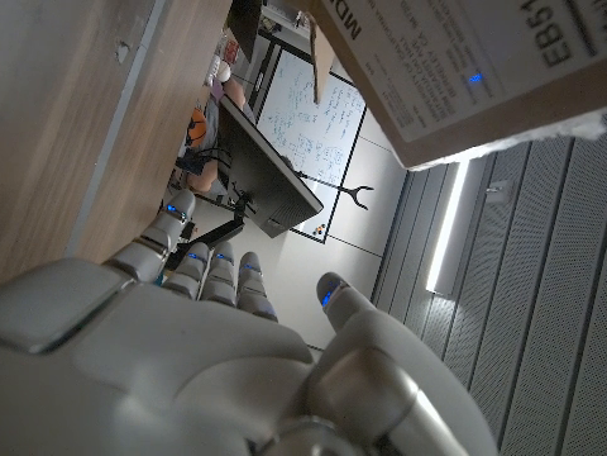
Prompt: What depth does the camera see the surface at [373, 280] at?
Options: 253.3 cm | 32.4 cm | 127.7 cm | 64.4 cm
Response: 253.3 cm

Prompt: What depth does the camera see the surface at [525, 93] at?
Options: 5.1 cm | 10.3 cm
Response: 10.3 cm

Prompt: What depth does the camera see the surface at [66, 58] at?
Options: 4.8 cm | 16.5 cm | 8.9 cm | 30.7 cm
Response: 16.5 cm

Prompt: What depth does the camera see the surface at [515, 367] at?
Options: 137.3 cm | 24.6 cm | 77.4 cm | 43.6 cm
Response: 137.3 cm

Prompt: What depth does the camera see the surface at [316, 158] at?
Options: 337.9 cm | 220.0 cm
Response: 220.0 cm

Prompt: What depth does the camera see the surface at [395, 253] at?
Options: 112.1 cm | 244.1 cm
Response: 244.1 cm

